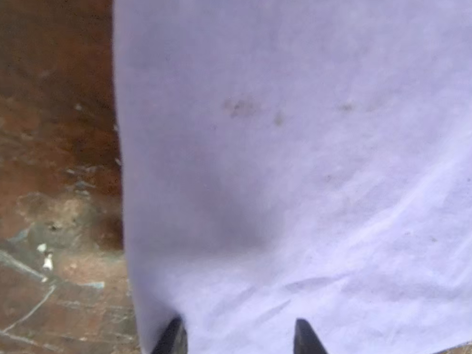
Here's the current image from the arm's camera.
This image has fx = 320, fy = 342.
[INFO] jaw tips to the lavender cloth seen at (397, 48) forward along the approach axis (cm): 2.0
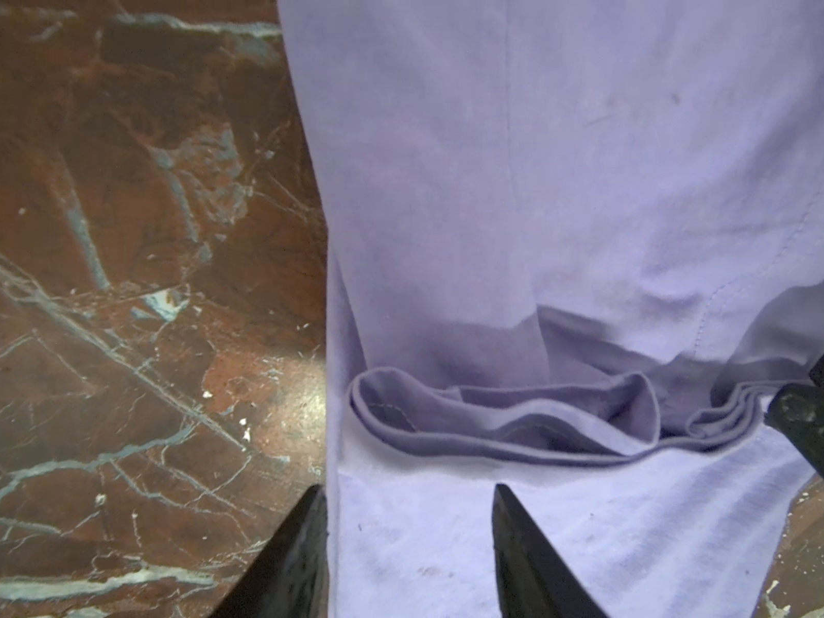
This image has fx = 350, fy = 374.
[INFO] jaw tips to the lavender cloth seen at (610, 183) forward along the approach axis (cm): 4.9
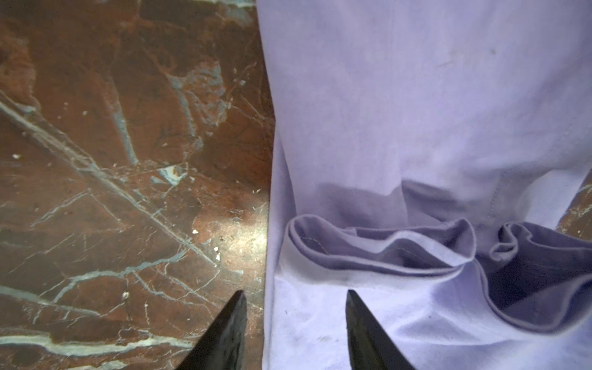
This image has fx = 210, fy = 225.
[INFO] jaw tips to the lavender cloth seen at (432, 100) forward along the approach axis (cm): 4.5
